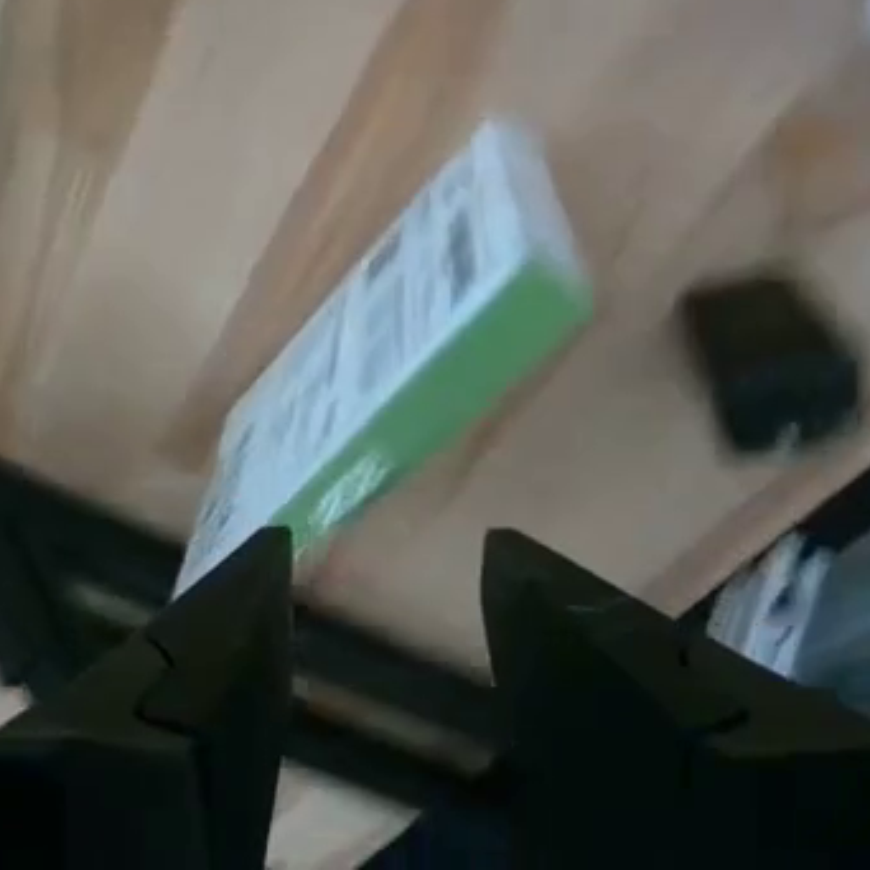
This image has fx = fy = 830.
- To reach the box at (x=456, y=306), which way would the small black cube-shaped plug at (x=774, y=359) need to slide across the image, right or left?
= left
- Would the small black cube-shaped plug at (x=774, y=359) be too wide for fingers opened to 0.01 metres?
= Yep.
